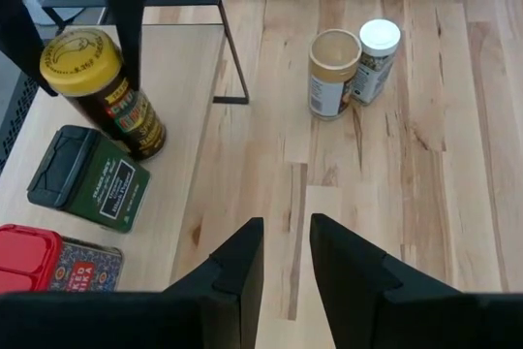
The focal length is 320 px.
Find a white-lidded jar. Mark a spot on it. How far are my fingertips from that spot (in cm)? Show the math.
Where the fingertips would meet: pixel (288, 232), depth ≈ 11.0 cm
White-lidded jar: pixel (380, 33), depth ≈ 35.6 cm
Forward = object depth - fingertip depth = 35.6 - 11.0 = 24.6 cm
Right of the fingertips ≈ 12.8 cm
Down from the fingertips ≈ -18.3 cm
Distance = √(forward² + right² + down²) = √(24.6² + 12.8² + (-18.3)²) = 33.2 cm
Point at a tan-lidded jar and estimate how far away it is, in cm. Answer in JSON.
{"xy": [335, 52], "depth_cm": 35.3}
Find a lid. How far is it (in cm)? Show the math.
Position in the image: (80, 58)
Opposite edges: (47, 80), (114, 42)
Span in pixels = √((114 - 47)² + (80 - 42)²) = 77 px
Actual span ≈ 4.7 cm
Distance from the camera = focal length · actual span / span in pixels = 320 · 4.7 / 77 = 19.5 cm
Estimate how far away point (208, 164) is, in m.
0.44
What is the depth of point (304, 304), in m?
0.36
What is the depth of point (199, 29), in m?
0.34
